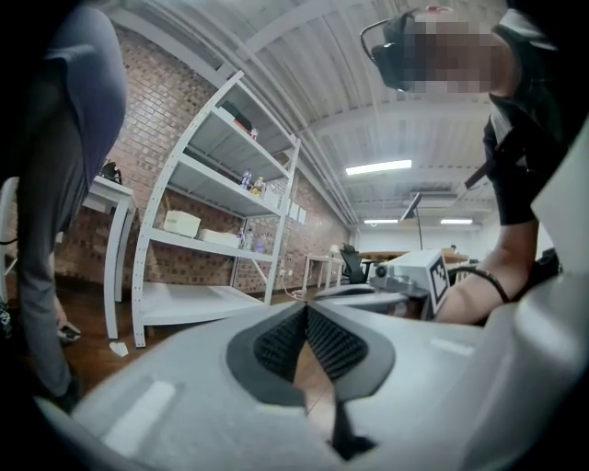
Depth to the spot at pixel (307, 189), please. A rough figure will do.
Answer: 2.7 m
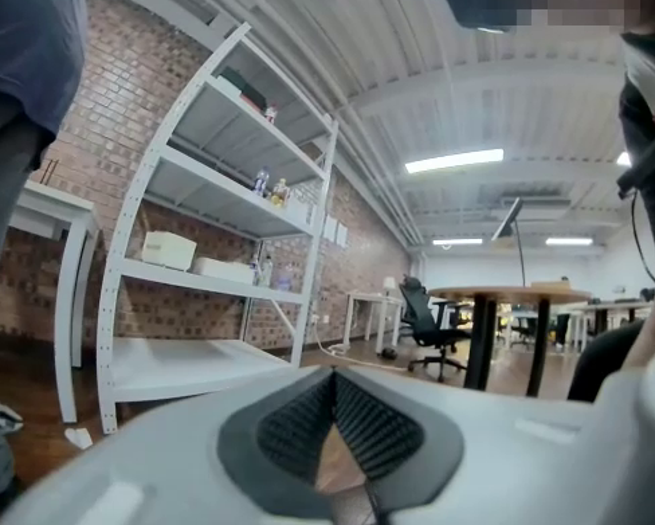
Depth to the spot at pixel (207, 202), please. A rough figure will do.
Answer: 1.0 m
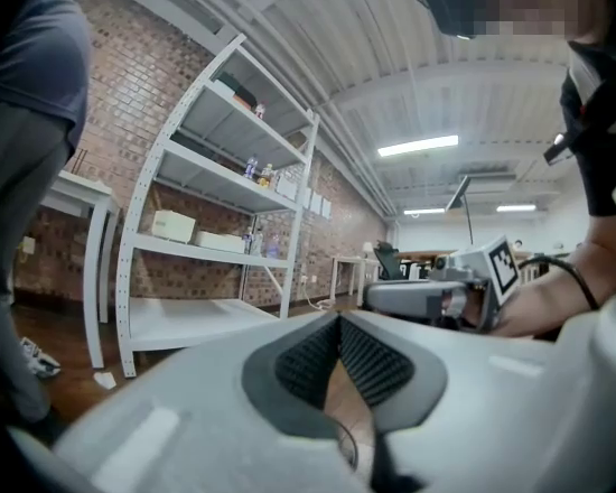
Depth to the spot at pixel (336, 276), please. A rough figure will do.
Answer: 2.7 m
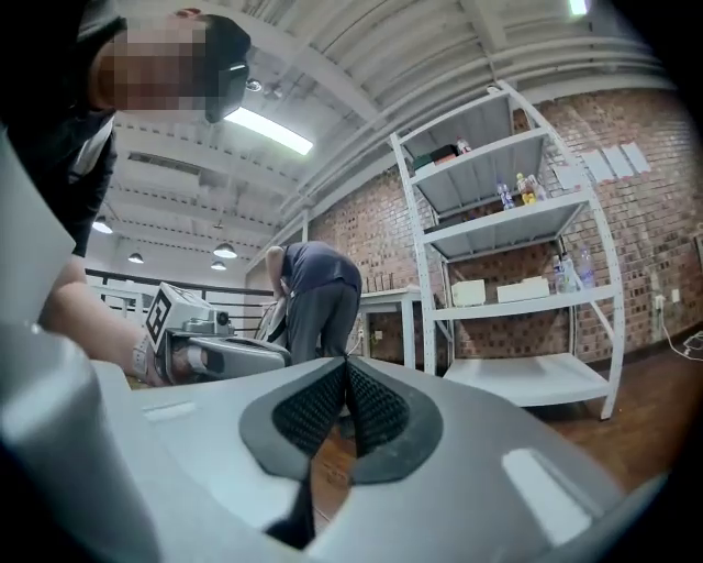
Depth to the spot at pixel (483, 374), please. A rough figure will do.
Answer: 0.7 m
